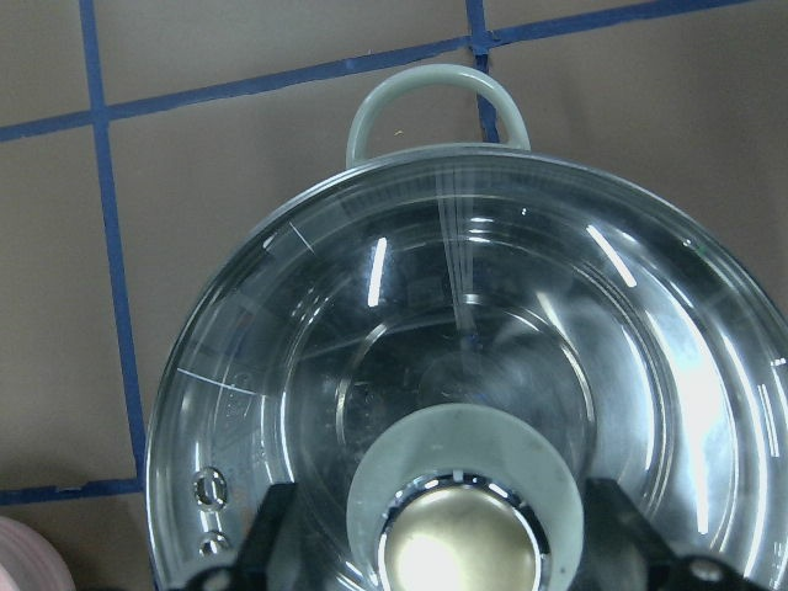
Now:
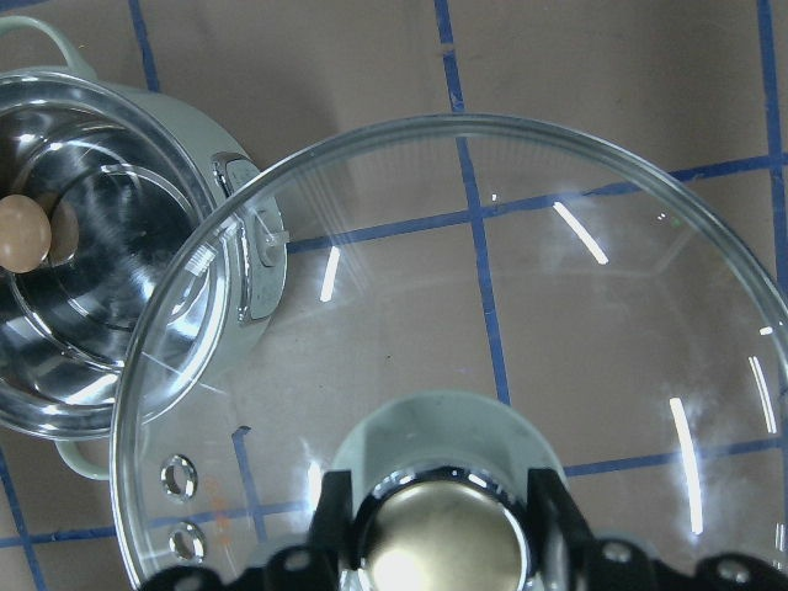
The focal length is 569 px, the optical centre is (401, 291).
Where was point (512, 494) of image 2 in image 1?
moved
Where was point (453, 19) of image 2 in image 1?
out of view
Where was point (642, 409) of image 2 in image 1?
out of view
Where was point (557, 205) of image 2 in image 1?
out of view
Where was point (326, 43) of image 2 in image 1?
[760, 137]
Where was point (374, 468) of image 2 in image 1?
moved
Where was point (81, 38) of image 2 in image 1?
[401, 120]
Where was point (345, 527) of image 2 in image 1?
on the gripper
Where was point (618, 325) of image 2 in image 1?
out of view
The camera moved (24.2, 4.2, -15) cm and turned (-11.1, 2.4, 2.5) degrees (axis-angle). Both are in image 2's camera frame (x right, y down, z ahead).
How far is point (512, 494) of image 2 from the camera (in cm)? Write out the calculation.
In image 1: it moved, so can't triangulate
Estimated depth ≈ 13.7 cm
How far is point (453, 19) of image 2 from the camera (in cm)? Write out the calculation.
In image 1: out of view, so can't triangulate
Estimated depth ≈ 44.2 cm
